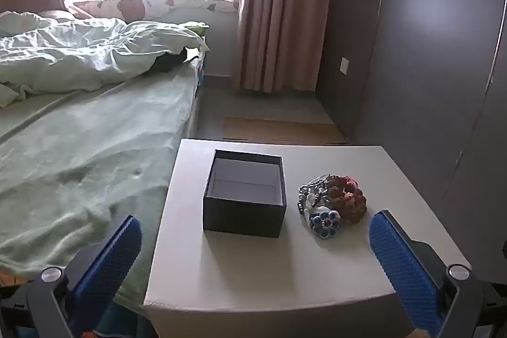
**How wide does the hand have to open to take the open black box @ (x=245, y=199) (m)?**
0.104 m

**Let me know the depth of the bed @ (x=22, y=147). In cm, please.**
45.2 cm

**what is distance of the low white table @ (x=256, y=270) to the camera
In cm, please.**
31.8 cm

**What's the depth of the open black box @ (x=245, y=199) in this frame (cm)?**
35.9 cm

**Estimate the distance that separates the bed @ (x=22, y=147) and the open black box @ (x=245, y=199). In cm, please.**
48.4 cm

